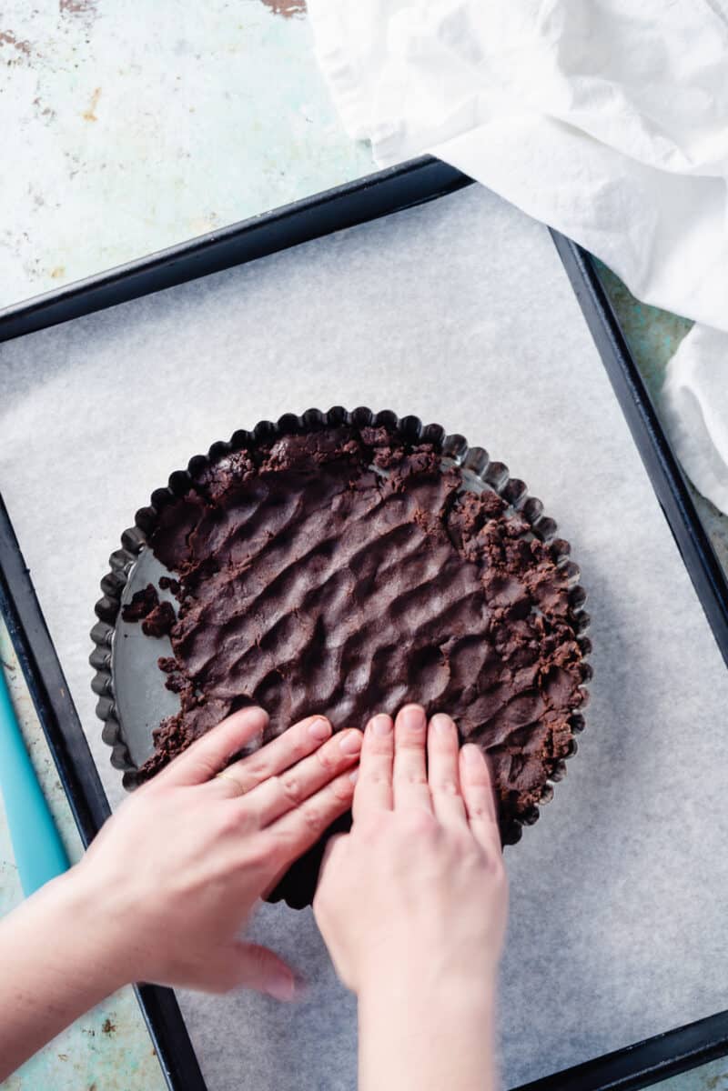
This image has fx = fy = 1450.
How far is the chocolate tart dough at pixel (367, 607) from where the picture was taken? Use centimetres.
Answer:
Around 71.1 cm
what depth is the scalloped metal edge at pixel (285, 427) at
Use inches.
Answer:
Around 28.7 in
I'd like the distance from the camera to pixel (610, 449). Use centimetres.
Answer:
Around 77.8 cm
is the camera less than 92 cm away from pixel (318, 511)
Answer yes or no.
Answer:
Yes
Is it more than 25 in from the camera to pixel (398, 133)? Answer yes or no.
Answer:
Yes
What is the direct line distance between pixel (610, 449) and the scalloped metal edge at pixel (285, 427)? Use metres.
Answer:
Around 0.179 m
